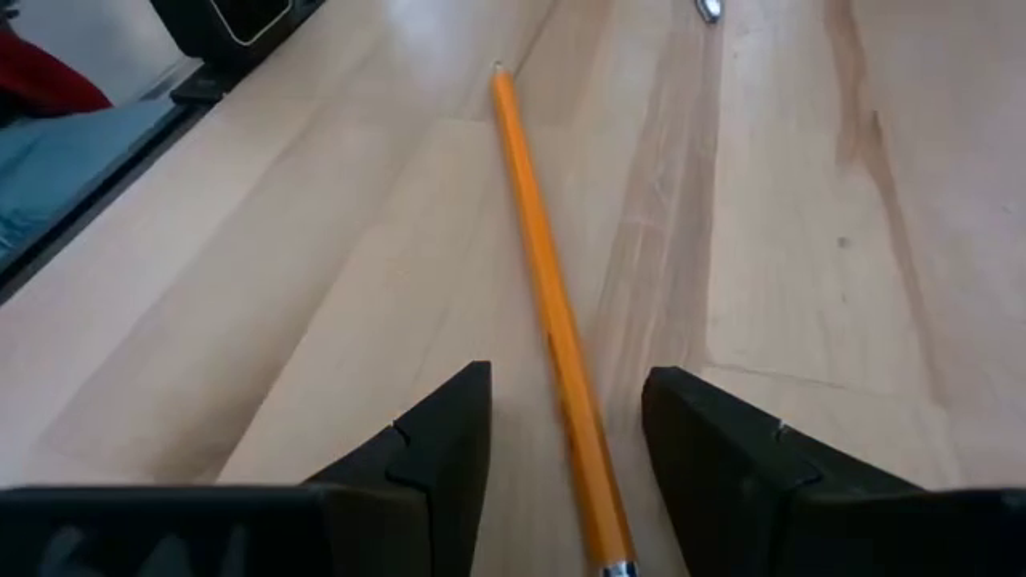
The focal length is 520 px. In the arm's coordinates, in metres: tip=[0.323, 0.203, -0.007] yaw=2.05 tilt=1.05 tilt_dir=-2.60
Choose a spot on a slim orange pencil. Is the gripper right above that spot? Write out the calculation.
Slim orange pencil: at (545, 305)
Spot straight below the gripper: (566, 383)
Offset right in the image ≈ -0.004 m
Offset up in the image ≈ 0.021 m
Image right, in the arm's axes = (cos(yaw), sin(yaw)) = (cos(2.05), sin(2.05)) = (-0.461, 0.887)
Image up, in the arm's axes = (-sin(yaw), cos(yaw)) = (-0.887, -0.461)
Move = offset right * image right + offset up * image up = -0.004 * (-0.461, 0.887) + 0.021 * (-0.887, -0.461) = (-0.017, -0.013) m
New position = tip + move = (0.323, 0.203) + (-0.017, -0.013) = (0.306, 0.190) m
Distance to move = sqrt((-0.017)^2 + (-0.013)^2) = 0.021 m
Lined up (within 0.02 m)? 0.021 >= 0.02, so no
